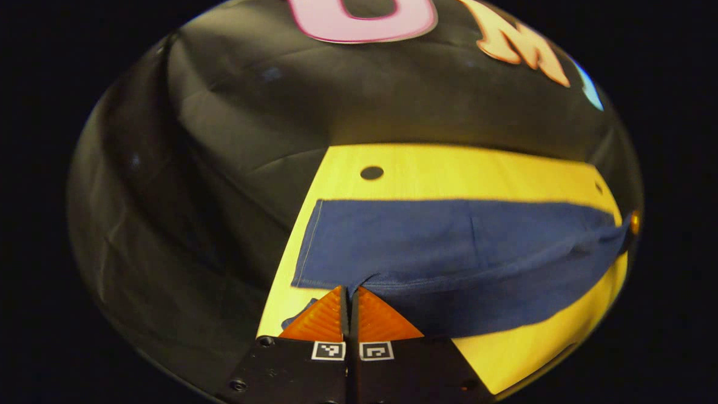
What is the distance between the camera and the table seen at (509, 171)? No need to be exact. ~13 inches.
What distance separates the surface at (349, 146) from the table seen at (509, 171)? No need to be exact. ~15 inches.
Report the depth value at the surface at (318, 180). No need to be exact. ~16 inches.
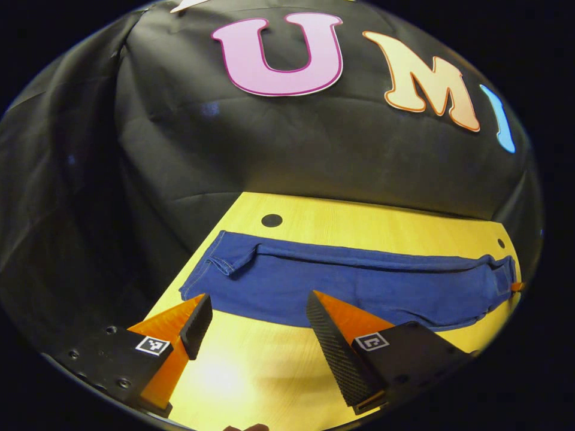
What is the distance between the camera and the surface at (395, 199)? No need to be exact. ~19 inches.
What distance separates the jeans seen at (352, 284) from the surface at (369, 106)? No need to be exact. ~17 inches.
Report the depth value at the jeans seen at (352, 284). No need to be exact. ~14 inches.
